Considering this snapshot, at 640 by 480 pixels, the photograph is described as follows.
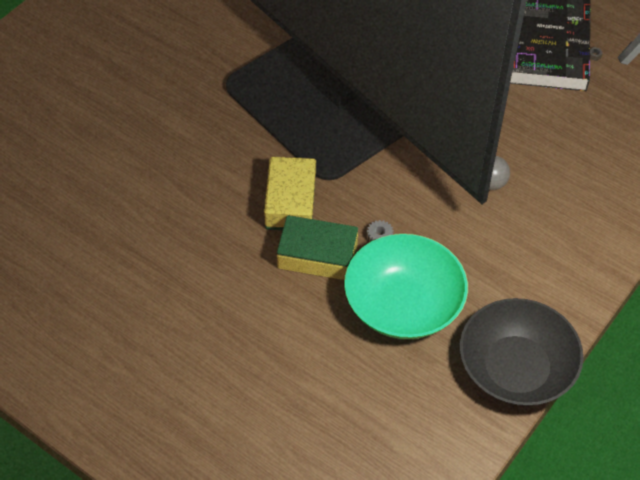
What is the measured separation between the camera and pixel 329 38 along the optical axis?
148.8 centimetres

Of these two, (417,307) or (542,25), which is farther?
(542,25)

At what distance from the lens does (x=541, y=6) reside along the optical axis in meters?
1.682

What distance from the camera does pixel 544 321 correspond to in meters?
1.395

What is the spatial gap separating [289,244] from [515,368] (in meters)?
0.294

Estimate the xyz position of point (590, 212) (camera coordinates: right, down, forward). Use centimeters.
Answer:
(33.0, -3.4, 151.0)

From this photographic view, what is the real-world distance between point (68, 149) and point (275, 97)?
10.70 inches

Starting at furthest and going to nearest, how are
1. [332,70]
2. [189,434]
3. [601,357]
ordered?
[601,357] > [332,70] > [189,434]

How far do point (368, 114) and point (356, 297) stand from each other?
28.5cm

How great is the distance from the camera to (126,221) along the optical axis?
1.496 m

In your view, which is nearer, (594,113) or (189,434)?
(189,434)

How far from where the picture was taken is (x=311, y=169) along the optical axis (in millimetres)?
1498

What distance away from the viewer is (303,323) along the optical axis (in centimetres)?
141.5

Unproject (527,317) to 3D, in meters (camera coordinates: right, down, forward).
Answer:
(0.235, 0.088, 1.401)

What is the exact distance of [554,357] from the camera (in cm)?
138.3

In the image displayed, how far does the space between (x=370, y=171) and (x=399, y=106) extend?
0.127 meters

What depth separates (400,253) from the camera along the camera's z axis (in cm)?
144.8
